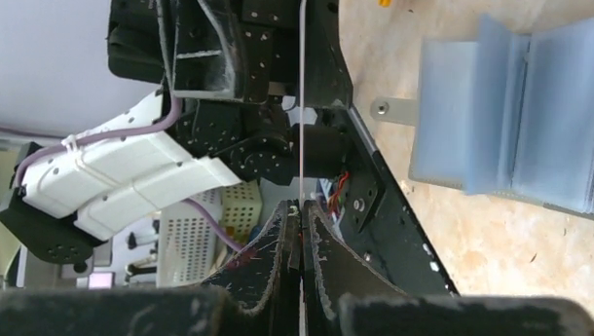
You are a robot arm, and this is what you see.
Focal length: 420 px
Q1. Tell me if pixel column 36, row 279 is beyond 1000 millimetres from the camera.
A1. no

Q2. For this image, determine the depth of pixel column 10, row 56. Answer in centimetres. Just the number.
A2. 65.3

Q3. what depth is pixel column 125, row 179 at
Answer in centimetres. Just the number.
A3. 44.0

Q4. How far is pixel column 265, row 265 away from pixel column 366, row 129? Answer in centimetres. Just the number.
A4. 39.2

